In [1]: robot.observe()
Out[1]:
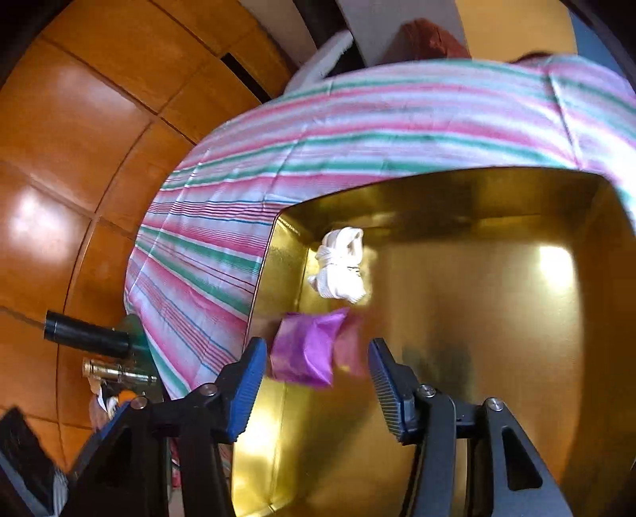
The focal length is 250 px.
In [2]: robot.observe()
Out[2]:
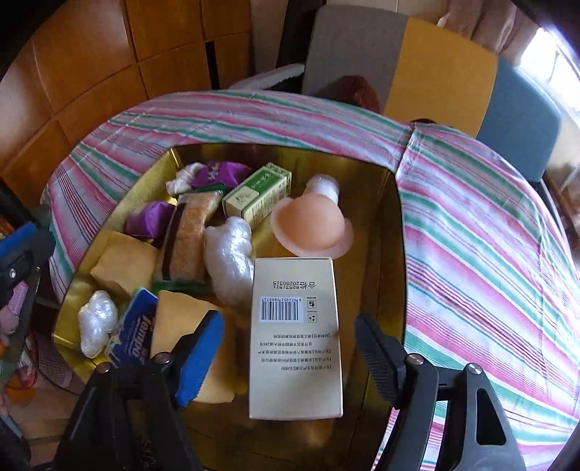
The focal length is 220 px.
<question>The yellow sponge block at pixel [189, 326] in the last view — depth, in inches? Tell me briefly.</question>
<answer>Estimated at 5.0 inches.</answer>
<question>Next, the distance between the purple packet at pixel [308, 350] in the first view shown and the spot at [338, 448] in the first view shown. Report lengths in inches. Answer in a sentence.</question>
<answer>That's roughly 3.4 inches.</answer>
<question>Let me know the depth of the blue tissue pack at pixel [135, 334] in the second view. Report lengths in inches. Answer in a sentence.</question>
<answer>That's 5.4 inches.</answer>
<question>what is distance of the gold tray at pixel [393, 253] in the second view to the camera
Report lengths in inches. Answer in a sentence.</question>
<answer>I'd estimate 6.6 inches.</answer>
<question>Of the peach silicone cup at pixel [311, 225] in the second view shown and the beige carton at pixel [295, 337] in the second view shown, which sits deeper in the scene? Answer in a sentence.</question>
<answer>I think the peach silicone cup.</answer>
